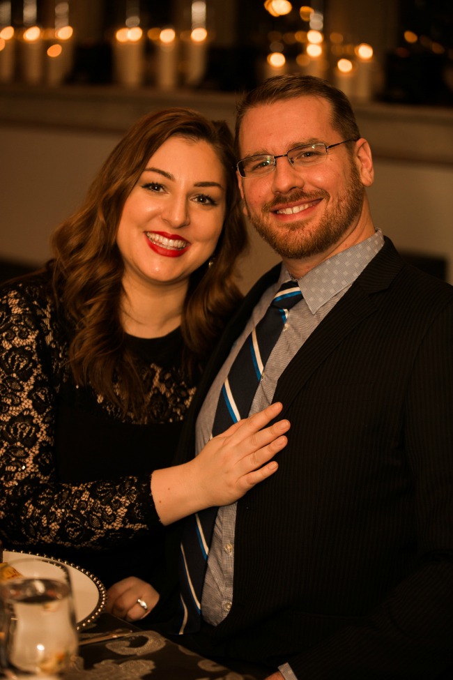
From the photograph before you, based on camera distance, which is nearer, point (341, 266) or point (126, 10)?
point (341, 266)

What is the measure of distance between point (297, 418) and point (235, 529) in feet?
0.86

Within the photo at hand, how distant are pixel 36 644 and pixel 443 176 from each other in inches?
97.2

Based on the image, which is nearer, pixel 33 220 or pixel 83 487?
pixel 83 487

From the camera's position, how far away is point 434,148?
10.2 ft

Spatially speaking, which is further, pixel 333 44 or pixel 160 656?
pixel 333 44

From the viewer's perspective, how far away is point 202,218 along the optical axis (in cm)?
204

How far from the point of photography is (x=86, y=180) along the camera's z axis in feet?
13.8

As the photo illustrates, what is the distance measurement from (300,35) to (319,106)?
2.03 metres

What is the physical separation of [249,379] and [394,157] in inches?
68.9

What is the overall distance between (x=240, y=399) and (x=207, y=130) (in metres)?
0.73

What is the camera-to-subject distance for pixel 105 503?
1748 mm

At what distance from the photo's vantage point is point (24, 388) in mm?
1808

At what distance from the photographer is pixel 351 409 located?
59.1 inches

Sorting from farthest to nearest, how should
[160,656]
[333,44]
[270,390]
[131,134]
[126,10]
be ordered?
[126,10] → [333,44] → [131,134] → [270,390] → [160,656]

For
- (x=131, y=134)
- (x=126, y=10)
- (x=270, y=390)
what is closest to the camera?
(x=270, y=390)

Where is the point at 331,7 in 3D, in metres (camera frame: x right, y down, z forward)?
(0.47, -1.47, 3.60)

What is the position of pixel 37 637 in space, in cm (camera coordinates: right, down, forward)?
(-21, 33, 91)

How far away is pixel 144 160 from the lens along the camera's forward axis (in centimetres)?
199

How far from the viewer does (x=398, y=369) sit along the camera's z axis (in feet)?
4.83

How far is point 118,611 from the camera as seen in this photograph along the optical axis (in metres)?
1.86

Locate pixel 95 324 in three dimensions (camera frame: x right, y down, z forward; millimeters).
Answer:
(-322, -38, 1989)

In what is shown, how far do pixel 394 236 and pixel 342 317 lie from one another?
1538 millimetres
